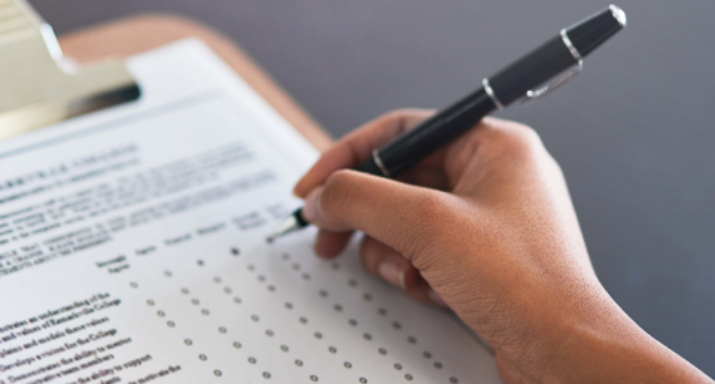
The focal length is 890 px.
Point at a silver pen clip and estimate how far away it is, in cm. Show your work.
Pixel: (551, 84)
Edges: (522, 103), (583, 64)
Span in the image = √((583 - 522)² + (103 - 64)²) = 72 px
Actual span ≈ 2.5 cm
Distance = focal length × actual span / span in the image = 890 × 2.5 / 72 = 30.9 cm
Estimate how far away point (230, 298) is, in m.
0.291
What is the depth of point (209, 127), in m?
0.348
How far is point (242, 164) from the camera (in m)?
0.337
